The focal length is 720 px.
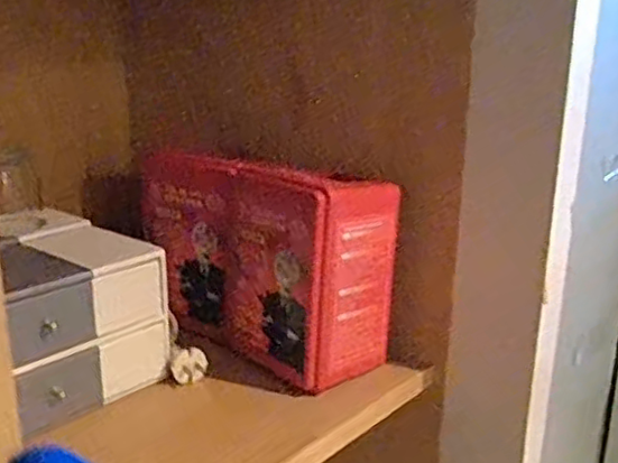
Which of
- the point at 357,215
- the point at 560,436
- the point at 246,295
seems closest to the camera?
the point at 357,215

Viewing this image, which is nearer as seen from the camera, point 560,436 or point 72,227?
point 72,227

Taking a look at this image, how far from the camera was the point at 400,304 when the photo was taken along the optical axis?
713 millimetres

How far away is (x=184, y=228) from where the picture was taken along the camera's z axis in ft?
2.39

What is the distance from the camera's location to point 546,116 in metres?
0.60

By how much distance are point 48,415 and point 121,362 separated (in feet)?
0.25

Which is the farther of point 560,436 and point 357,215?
point 560,436

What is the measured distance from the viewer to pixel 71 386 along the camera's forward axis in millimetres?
585

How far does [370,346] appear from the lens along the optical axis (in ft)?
2.14

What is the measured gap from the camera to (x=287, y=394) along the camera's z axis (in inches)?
26.07

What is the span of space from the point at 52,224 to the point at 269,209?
0.23 m

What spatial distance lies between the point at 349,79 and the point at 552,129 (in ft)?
0.63

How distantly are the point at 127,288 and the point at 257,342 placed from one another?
0.14 metres

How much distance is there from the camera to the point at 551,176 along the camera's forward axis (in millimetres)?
602

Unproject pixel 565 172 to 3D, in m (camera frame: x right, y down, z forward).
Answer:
(0.214, -0.049, 0.616)

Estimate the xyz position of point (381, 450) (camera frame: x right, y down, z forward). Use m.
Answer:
(0.076, 0.228, 0.747)

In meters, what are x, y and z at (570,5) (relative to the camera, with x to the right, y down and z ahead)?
(0.204, -0.178, 0.583)

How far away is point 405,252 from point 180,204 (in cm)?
23.1

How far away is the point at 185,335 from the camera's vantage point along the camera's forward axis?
741 millimetres

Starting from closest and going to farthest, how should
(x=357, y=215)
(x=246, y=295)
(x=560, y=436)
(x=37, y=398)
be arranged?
1. (x=37, y=398)
2. (x=357, y=215)
3. (x=246, y=295)
4. (x=560, y=436)

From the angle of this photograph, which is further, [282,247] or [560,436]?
[560,436]

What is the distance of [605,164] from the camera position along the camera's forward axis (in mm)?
773

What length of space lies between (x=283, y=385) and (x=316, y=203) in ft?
0.60
